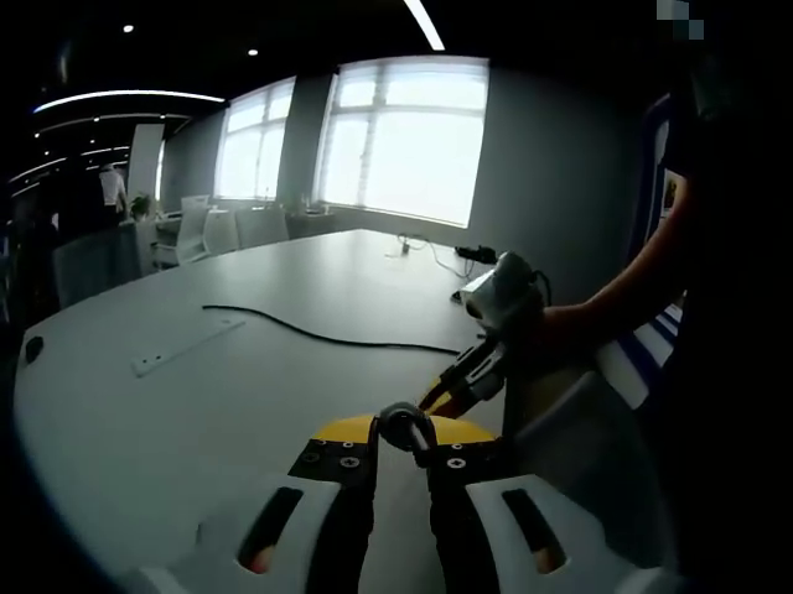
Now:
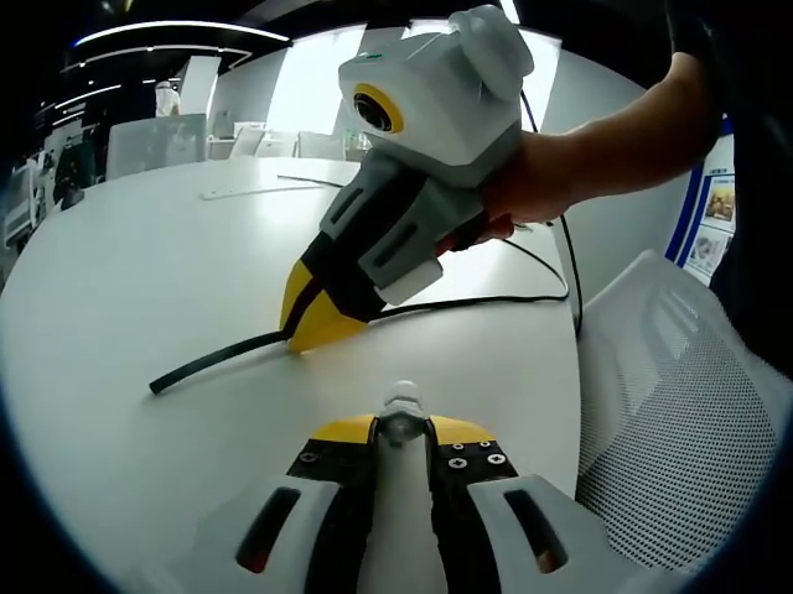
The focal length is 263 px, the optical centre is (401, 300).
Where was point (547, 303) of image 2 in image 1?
hidden
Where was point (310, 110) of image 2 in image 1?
[250, 174]
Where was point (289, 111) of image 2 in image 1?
[232, 177]
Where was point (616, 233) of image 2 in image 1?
[573, 246]
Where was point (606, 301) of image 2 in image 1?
[537, 434]
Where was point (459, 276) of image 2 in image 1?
hidden
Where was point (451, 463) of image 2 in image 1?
on the gripper
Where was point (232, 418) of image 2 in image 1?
out of view
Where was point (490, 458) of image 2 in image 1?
on the gripper
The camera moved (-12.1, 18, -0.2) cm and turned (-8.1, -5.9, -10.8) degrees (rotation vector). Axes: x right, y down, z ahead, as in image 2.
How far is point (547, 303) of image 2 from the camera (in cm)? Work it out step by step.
Same point in image 1: hidden, so can't triangulate
Depth by eye ≈ 33.9 cm
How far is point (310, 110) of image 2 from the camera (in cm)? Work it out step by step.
Same point in image 1: (250, 174)
Lens distortion: too large to triangulate
Depth by eye ≈ 308.6 cm
